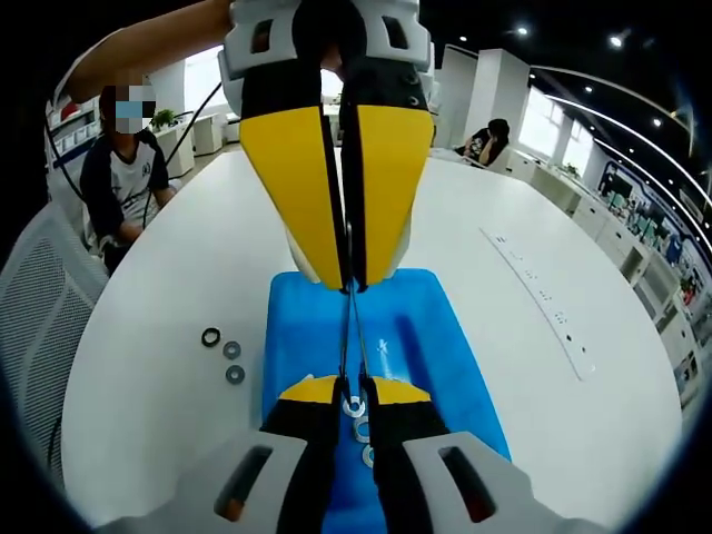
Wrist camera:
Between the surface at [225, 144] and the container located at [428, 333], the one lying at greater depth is the surface at [225, 144].
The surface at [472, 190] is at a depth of 51.2 cm.
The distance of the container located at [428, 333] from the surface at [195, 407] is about 18.6 cm.
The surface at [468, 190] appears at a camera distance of 50.4 cm.
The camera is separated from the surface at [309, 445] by 5.6 cm.
